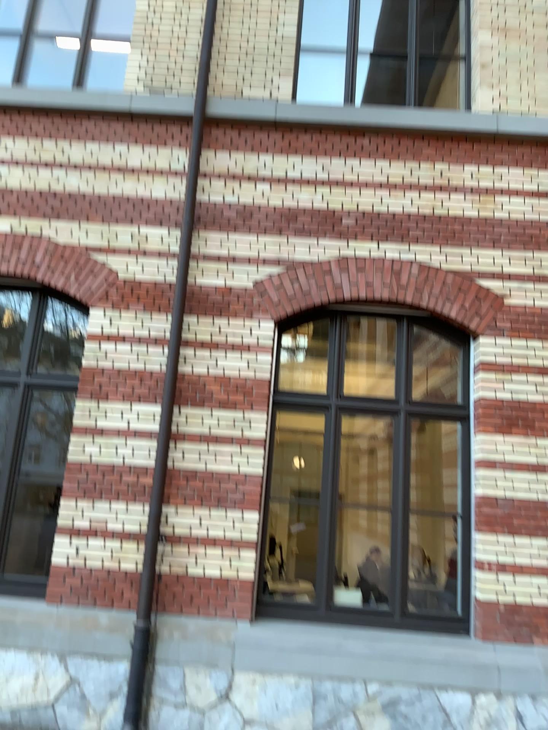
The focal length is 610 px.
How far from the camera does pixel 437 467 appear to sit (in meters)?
4.98

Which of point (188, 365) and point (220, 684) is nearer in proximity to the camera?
point (220, 684)

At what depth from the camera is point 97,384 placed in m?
4.93

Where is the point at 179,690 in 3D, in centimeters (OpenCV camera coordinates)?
(-66, 235, 428)

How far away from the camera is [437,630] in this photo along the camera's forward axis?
453 centimetres

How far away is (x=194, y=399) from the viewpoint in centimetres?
488

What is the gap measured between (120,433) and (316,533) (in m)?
1.78

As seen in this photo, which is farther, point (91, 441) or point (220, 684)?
point (91, 441)

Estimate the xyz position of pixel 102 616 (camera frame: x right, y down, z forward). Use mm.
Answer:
(-1253, 1907, 4457)

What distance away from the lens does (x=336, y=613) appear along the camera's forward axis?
463 cm

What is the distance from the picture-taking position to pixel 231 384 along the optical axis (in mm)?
4902

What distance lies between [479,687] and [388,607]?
803 millimetres

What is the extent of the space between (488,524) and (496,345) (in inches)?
56.4

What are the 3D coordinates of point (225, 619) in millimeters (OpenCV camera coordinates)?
(-352, 1945, 4496)

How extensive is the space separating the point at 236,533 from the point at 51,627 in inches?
59.1

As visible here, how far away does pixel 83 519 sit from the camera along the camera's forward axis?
4.70 meters

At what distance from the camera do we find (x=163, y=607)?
4.48m

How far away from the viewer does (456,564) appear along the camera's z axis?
4.77m

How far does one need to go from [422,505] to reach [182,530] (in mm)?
1954

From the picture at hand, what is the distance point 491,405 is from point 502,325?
2.17ft
